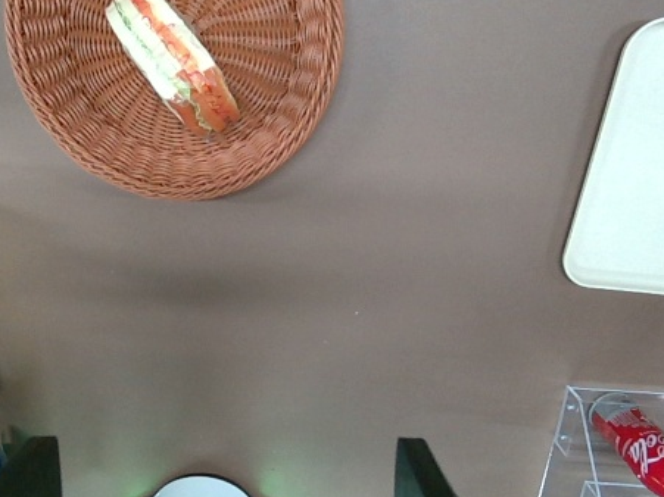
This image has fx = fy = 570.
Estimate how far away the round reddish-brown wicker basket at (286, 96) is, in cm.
49.8
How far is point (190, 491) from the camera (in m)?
0.693
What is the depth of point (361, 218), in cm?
59.6
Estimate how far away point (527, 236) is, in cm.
59.4
